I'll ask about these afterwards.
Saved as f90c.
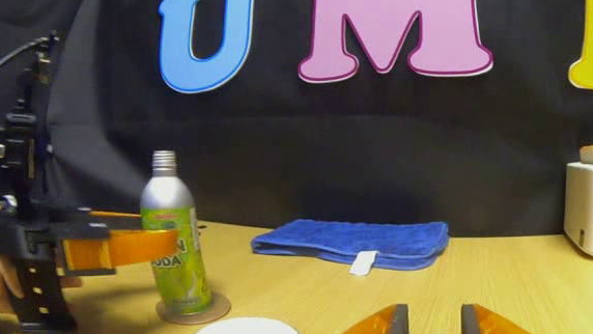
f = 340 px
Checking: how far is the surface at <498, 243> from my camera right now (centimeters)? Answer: 52.9cm
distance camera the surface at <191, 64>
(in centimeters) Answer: 79.9cm
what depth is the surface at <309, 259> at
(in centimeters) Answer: 58.1cm
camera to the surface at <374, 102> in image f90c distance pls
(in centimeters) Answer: 61.7cm
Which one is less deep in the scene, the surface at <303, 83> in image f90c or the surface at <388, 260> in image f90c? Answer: the surface at <388, 260> in image f90c
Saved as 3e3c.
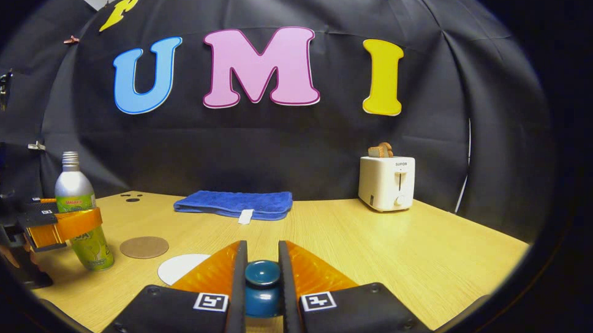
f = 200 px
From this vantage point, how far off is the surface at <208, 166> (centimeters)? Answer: 63.4cm
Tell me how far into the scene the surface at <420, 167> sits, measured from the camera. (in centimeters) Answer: 63.1cm
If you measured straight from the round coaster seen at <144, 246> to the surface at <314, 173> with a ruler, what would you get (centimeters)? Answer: 55.2cm
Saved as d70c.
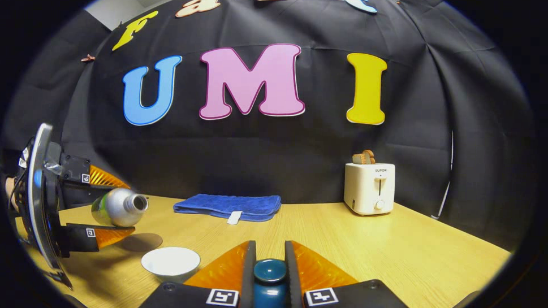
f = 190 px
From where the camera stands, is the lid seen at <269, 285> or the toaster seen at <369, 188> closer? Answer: the lid
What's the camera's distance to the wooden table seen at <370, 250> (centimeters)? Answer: 26.0cm
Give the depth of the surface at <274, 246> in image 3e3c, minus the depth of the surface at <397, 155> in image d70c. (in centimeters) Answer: -21.9cm
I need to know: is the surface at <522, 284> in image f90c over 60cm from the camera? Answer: no
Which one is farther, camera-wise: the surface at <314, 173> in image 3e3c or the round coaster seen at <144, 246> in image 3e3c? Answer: the surface at <314, 173> in image 3e3c
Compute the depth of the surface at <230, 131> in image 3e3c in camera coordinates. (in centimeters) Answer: 60.6cm
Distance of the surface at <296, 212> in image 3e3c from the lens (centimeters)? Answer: 57.0cm
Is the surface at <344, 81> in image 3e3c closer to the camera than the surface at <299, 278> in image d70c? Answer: no
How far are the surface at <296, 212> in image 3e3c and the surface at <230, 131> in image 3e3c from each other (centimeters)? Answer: 36.2cm
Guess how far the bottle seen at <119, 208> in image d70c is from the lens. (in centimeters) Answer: 17.7cm
